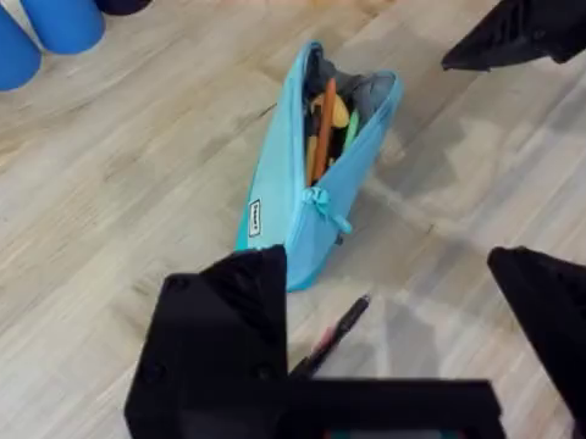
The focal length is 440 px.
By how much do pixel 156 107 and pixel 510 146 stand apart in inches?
15.13

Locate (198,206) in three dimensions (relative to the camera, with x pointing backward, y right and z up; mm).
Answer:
(-438, -94, 13)

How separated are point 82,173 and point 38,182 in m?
0.04

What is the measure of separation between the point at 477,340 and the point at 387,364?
89mm

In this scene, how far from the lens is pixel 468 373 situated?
0.40 metres

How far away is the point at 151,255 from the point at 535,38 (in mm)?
344

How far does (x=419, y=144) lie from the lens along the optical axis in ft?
1.58

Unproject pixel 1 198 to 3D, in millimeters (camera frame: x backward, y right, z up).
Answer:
(-427, -282, 21)

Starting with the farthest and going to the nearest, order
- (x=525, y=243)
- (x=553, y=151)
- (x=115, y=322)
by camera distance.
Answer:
(x=553, y=151) → (x=525, y=243) → (x=115, y=322)

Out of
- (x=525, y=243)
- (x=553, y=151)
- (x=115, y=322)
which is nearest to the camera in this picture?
(x=115, y=322)

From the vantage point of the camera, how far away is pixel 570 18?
0.20m

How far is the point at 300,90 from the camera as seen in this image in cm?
38.0

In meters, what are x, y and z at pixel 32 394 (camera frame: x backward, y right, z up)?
(-0.371, -0.220, -0.148)

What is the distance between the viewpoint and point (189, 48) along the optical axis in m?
0.50

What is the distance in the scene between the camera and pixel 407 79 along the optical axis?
0.51m

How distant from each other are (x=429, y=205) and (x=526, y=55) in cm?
24.3

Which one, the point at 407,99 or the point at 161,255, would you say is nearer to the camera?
the point at 161,255

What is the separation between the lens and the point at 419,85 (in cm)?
50.6

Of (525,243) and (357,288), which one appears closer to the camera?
(357,288)

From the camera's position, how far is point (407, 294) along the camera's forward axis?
1.389 ft

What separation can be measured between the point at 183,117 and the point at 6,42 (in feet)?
0.60

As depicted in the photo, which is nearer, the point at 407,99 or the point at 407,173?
the point at 407,173

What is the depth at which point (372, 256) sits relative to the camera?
1.423ft
